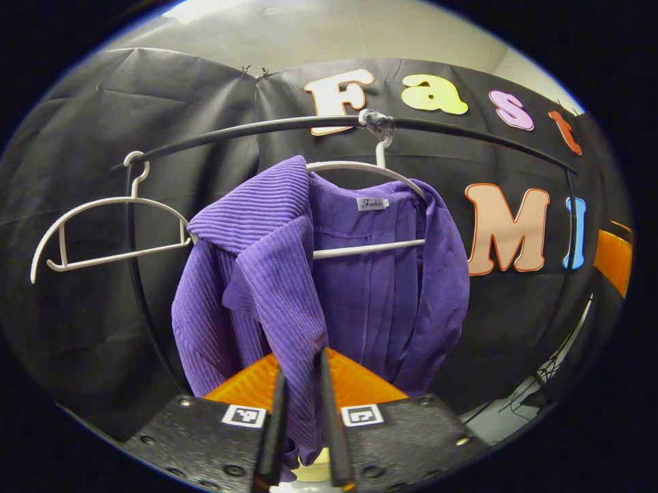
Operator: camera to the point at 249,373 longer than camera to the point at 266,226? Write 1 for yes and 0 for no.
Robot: 0
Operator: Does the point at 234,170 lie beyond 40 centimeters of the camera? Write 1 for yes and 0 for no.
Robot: 1
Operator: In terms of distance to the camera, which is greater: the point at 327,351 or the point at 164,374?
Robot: the point at 164,374
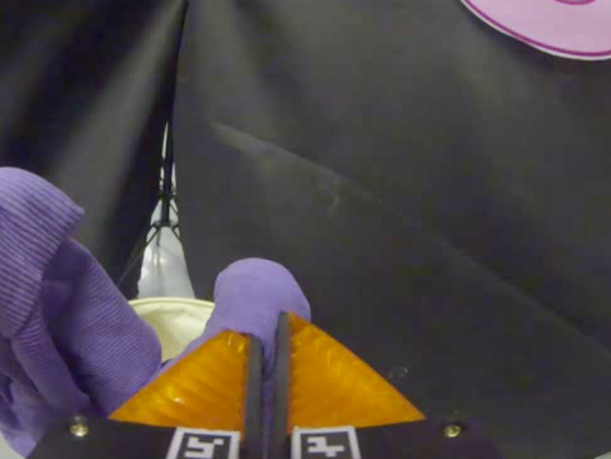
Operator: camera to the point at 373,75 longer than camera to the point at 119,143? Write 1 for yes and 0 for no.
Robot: 0
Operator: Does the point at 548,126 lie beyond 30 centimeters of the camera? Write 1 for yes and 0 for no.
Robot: 1
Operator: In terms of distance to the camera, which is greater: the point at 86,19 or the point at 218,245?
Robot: the point at 218,245
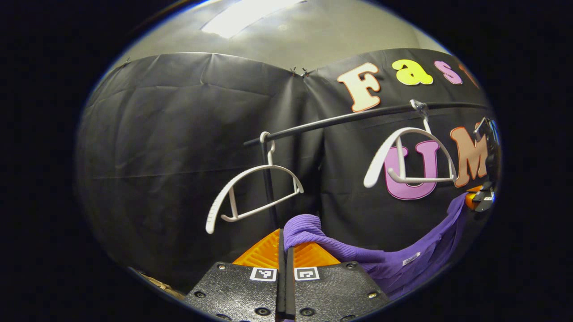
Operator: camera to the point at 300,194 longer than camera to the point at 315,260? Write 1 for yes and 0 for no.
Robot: 1
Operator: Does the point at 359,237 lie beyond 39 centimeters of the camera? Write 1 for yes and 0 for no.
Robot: 1
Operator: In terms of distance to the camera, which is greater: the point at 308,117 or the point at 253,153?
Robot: the point at 308,117
